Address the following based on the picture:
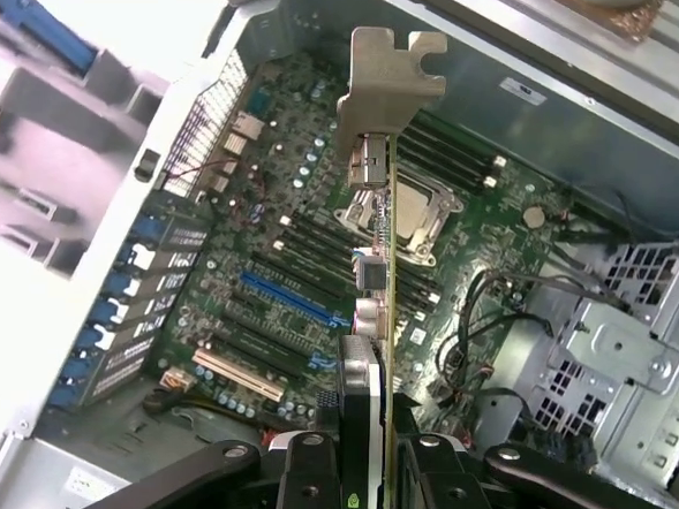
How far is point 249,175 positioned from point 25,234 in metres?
0.207

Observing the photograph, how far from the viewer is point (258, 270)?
41.1 cm

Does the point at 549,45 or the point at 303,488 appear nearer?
the point at 303,488

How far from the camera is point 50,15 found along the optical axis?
0.327 m

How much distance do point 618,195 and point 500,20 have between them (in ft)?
0.646

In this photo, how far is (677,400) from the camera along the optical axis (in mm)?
340

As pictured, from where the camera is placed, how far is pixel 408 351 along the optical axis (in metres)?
0.414

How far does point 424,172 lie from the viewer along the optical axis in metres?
0.414

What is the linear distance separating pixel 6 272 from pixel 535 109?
480 mm

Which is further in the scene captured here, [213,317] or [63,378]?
[213,317]

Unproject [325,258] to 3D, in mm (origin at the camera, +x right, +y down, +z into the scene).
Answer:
(-12, 4, 411)

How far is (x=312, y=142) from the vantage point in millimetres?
413

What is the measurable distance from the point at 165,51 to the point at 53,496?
0.377 metres

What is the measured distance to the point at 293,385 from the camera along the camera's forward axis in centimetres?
41.1

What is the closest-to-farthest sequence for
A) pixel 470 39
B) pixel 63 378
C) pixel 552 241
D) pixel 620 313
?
pixel 470 39 → pixel 63 378 → pixel 620 313 → pixel 552 241

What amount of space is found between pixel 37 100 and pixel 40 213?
12.2 cm

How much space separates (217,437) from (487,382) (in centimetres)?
24.9

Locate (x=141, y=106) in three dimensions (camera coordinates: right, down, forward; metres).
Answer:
(-0.171, -0.128, 0.394)

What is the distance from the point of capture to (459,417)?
414mm

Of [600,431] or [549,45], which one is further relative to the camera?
[549,45]

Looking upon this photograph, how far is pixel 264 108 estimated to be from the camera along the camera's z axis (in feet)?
1.345

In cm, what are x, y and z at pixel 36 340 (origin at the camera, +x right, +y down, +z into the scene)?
(-28.8, 8.2, 42.7)

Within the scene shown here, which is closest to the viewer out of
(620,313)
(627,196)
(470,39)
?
(470,39)
